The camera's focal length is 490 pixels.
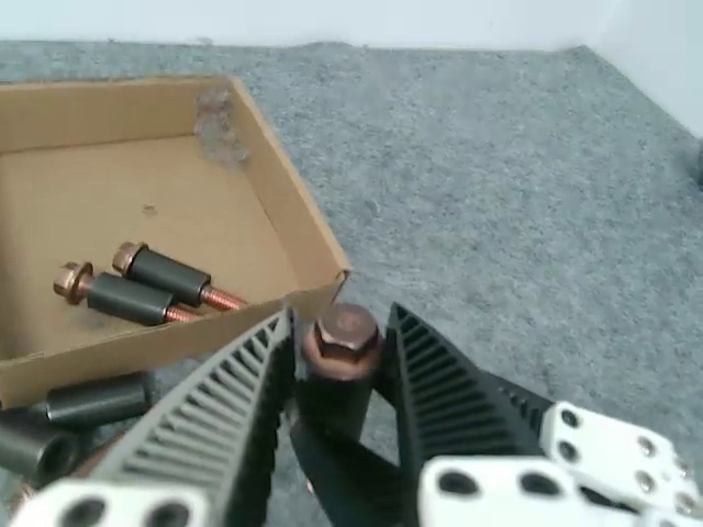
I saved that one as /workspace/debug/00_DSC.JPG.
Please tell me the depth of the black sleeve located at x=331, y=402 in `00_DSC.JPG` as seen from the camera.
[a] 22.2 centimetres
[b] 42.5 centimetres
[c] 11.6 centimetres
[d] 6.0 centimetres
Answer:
[c]
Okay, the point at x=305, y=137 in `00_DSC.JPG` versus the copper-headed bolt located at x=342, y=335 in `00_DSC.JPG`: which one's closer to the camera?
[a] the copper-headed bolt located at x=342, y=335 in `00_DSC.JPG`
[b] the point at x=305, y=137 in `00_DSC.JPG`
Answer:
[a]
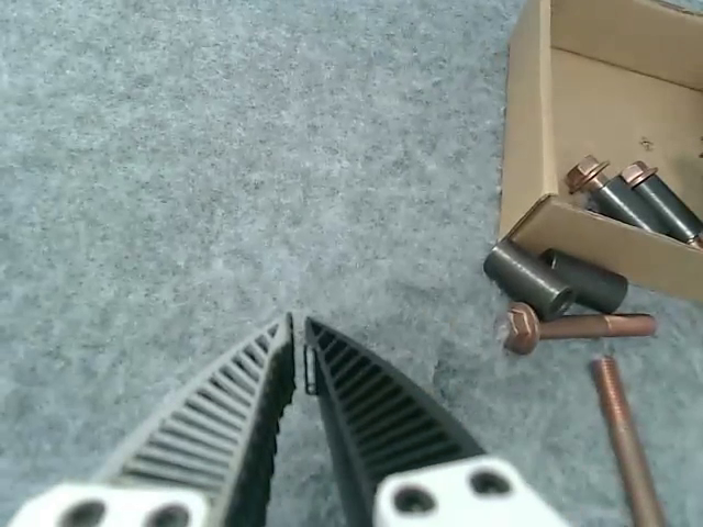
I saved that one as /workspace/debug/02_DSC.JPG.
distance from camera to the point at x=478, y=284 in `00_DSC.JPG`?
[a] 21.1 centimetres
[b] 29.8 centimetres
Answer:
[b]
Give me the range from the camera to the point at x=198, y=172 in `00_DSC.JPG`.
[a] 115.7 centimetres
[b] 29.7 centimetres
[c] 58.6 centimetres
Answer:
[b]
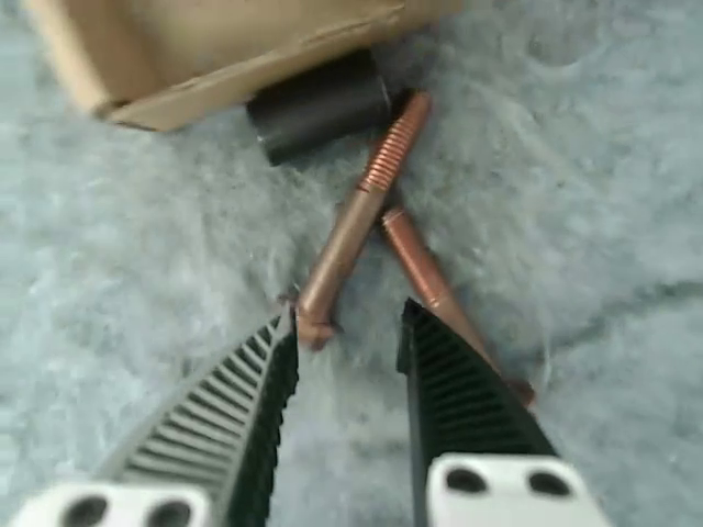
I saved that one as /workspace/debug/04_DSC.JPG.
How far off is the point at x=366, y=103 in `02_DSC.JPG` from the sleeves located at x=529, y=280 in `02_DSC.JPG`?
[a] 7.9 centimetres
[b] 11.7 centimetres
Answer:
[b]
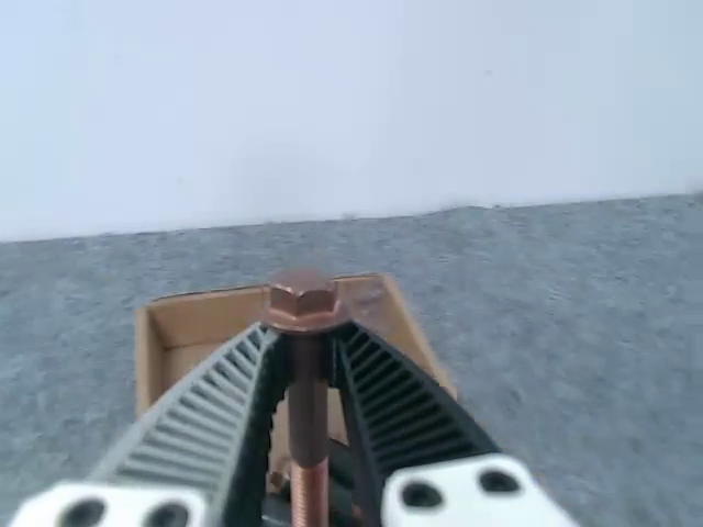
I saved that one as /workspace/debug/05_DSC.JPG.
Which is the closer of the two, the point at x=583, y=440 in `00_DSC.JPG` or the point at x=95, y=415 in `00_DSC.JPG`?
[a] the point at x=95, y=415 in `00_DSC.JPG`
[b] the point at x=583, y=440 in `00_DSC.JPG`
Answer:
[b]
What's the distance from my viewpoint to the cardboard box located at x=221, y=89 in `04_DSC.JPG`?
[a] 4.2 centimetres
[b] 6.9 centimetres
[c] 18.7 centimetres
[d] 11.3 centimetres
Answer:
[d]
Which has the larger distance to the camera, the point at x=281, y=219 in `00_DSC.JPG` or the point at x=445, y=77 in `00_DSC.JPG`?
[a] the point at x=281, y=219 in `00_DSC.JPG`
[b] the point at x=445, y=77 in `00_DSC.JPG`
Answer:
[b]
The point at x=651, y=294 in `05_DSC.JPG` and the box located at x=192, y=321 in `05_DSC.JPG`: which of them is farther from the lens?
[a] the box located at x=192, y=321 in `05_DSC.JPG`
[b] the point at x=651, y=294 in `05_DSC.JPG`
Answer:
[b]
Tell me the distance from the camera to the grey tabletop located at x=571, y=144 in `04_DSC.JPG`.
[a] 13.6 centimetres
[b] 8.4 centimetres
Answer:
[a]
